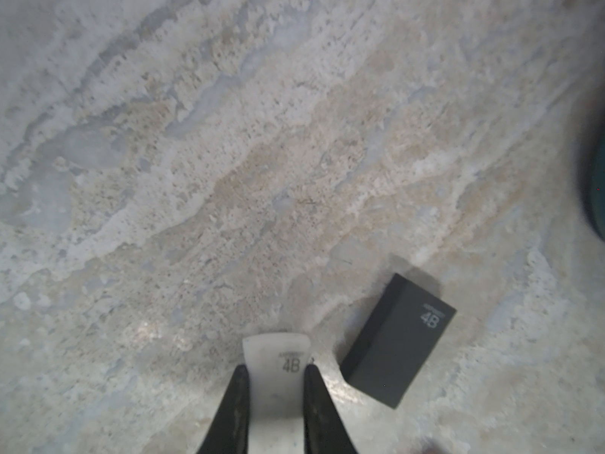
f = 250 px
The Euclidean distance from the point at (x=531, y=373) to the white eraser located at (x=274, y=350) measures 0.120 m.
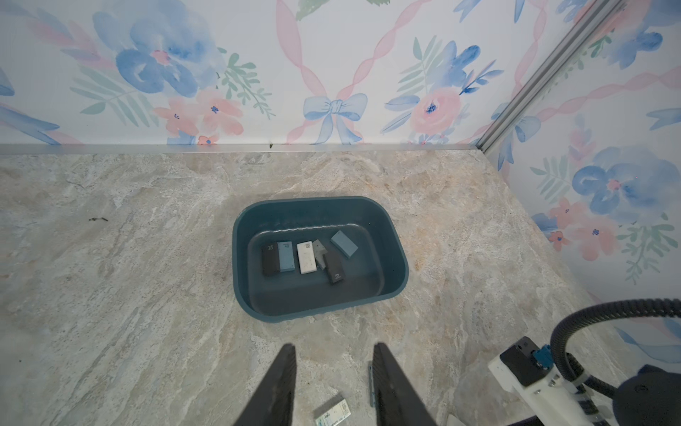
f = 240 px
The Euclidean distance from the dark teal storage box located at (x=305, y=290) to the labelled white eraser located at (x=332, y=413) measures 0.146 m.
